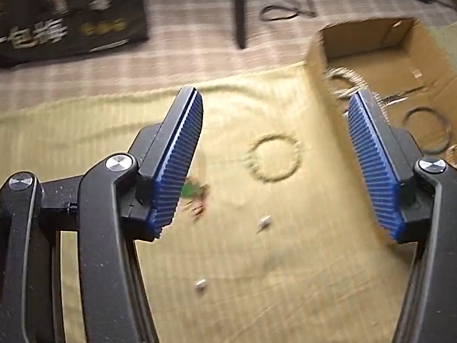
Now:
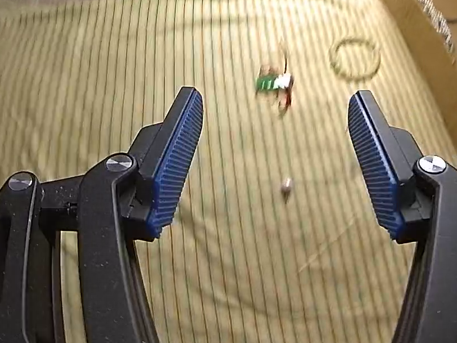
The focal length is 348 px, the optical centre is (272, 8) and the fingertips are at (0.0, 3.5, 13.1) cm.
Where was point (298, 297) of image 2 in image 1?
out of view
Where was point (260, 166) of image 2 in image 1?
[177, 266]
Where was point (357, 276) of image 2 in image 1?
out of view
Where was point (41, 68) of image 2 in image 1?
out of view
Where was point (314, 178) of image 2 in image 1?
[226, 276]
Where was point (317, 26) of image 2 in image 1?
[235, 125]
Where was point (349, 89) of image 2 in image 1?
[264, 190]
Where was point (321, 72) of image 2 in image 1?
[237, 175]
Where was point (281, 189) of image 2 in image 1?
[196, 287]
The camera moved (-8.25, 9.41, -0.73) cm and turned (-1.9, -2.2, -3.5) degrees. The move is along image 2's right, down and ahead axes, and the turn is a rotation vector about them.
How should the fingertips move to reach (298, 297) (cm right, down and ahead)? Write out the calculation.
Same point in image 1: out of view, so can't triangulate
Depth by eye ~ 19.5 cm
Right of the camera ~ 2.0 cm
Down from the camera ~ 21.8 cm
From the fingertips = (right, down, depth) - fingertips = (2.0, 21.8, 19.5) - (0.0, 3.5, 13.1) = (2.0, 18.3, 6.4) cm
Between the fingers? no
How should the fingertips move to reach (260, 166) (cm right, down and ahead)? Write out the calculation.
Same point in image 1: (177, 266)
Lens distortion: too large to triangulate
Depth by eye ~ 26.6 cm
Right of the camera ~ -1.0 cm
Down from the camera ~ 13.0 cm
From the fingertips = (right, down, depth) - fingertips = (-1.0, 13.0, 26.6) - (0.0, 3.5, 13.1) = (-1.0, 9.5, 13.5) cm
Between the fingers? no
